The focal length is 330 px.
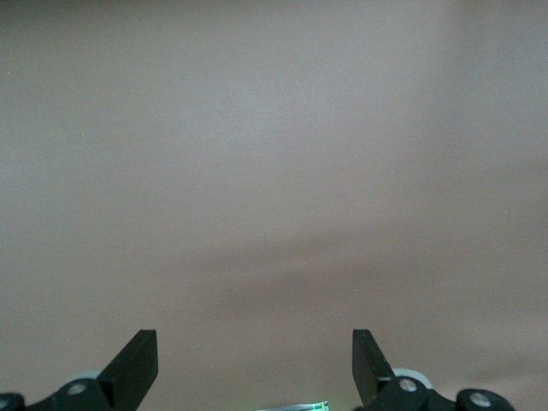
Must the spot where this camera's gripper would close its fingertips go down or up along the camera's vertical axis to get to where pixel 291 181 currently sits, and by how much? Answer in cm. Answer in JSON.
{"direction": "up", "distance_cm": 11.5}

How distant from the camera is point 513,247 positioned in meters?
0.67

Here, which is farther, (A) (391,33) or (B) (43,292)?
(B) (43,292)

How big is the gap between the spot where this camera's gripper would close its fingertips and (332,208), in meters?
0.51

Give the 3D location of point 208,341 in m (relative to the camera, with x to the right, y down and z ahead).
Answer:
(-0.143, 0.277, 0.693)

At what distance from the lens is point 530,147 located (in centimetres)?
63.8

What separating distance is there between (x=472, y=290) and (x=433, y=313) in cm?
9.2

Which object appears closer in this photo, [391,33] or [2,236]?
[391,33]

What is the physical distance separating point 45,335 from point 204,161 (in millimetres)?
497

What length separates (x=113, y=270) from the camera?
2.186 feet

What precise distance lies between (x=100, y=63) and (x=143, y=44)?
0.287 ft

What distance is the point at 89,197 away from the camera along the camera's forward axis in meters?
0.64

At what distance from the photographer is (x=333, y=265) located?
2.200 feet

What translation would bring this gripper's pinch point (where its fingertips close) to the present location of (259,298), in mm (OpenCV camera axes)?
(-26, 120, 515)

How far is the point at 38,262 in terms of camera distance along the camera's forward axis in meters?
0.66

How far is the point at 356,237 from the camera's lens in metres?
0.66

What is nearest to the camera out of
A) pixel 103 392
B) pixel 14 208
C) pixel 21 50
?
pixel 103 392

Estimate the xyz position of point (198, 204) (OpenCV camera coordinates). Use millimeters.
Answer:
(-153, -10, 647)

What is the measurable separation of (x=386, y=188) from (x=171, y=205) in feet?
1.38

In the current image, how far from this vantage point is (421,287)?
680 millimetres

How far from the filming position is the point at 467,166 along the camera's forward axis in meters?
0.64

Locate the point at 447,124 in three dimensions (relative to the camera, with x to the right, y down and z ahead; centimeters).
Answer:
(32.6, -16.2, 62.9)

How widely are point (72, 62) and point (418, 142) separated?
66.2 cm

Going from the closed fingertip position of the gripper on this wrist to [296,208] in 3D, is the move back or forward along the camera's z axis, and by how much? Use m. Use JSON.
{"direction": "forward", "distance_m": 0.487}

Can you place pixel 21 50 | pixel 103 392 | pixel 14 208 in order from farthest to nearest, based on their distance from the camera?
pixel 14 208, pixel 21 50, pixel 103 392

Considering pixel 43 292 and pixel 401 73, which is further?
pixel 43 292

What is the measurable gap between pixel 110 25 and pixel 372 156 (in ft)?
1.76
